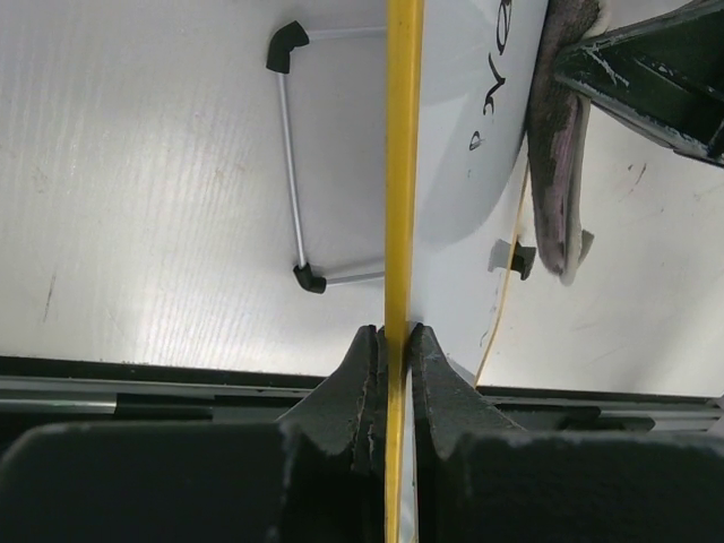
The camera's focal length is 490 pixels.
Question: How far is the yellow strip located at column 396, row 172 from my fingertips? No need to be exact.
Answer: 0.07 meters

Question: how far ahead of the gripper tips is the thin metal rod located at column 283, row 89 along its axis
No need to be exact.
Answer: 0.15 meters

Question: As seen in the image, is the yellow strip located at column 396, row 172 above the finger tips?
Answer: yes

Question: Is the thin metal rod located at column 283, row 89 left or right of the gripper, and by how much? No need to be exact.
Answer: left 0.06 meters

